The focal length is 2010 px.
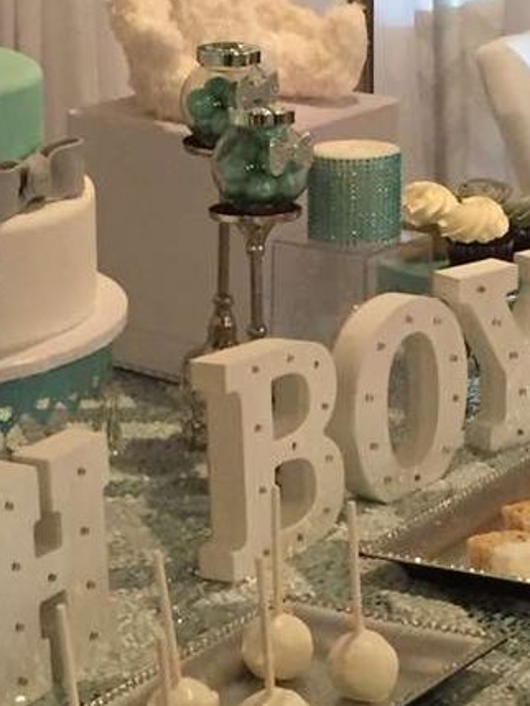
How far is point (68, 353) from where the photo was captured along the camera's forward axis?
1.20m

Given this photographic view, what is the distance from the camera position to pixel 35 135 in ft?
3.99

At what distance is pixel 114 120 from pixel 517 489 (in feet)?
1.46

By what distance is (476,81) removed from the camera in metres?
2.90

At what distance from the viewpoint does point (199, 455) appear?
4.47ft

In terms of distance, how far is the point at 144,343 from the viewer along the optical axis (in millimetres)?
1510

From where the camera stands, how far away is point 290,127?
49.6 inches

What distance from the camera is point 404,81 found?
2806mm

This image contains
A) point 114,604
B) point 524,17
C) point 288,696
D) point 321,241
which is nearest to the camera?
point 288,696

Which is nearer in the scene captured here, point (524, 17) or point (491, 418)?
point (491, 418)

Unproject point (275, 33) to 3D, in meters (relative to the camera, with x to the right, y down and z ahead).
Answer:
(0.01, -0.25, 1.56)

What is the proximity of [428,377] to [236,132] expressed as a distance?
20 cm

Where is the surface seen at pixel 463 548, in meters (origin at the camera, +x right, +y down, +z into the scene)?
(0.12, 0.11, 1.19)

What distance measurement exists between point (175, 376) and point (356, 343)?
30 cm

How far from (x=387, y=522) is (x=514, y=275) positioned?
0.20 metres

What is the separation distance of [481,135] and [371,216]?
164 centimetres

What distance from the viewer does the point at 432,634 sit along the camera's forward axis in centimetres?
106

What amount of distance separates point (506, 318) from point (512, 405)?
0.06m

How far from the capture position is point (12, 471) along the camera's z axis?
1001 mm

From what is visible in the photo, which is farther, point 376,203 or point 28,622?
point 376,203

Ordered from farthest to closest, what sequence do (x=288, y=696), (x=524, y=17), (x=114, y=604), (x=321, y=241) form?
(x=524, y=17) → (x=321, y=241) → (x=114, y=604) → (x=288, y=696)

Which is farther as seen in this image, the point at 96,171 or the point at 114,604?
the point at 96,171

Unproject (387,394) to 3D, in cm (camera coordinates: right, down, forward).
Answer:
(8, 3, 128)
